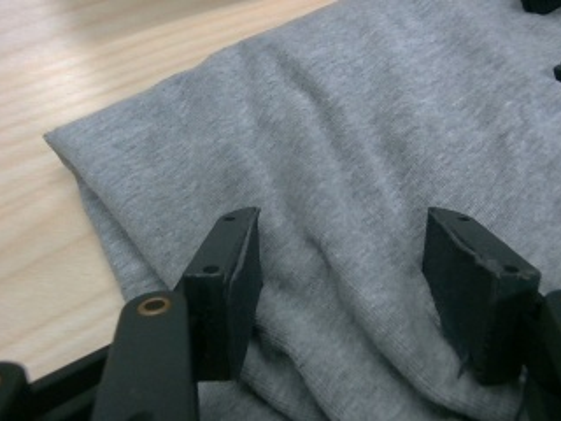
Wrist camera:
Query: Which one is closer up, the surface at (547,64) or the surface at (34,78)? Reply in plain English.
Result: Should be the surface at (547,64).
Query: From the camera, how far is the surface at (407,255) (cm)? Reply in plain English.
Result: Looks like 9.1cm.
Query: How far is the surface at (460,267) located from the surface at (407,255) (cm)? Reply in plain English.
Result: Around 1.8cm.
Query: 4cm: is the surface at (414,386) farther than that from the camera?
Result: Yes
